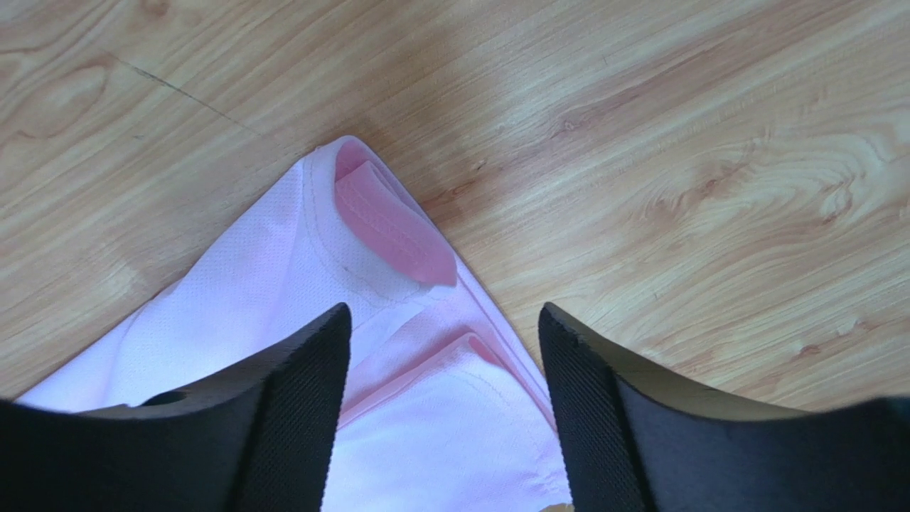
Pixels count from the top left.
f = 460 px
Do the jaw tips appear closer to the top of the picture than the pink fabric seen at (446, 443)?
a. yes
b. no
a.
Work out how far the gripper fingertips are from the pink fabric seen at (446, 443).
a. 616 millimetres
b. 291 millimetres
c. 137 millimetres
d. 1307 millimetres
c.
